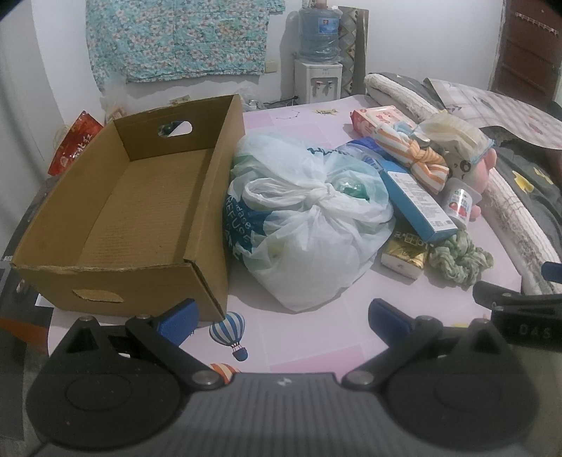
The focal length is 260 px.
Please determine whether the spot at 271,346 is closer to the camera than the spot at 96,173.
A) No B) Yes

B)

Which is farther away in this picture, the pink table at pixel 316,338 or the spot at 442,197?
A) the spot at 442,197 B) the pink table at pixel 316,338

A)

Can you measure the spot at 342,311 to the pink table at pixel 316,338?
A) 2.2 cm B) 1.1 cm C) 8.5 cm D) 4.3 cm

D)

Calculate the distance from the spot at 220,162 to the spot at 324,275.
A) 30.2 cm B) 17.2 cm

B)

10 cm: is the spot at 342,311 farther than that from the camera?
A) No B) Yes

B)

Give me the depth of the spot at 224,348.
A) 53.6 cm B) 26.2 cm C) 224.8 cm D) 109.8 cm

B)

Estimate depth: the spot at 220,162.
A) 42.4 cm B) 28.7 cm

B)

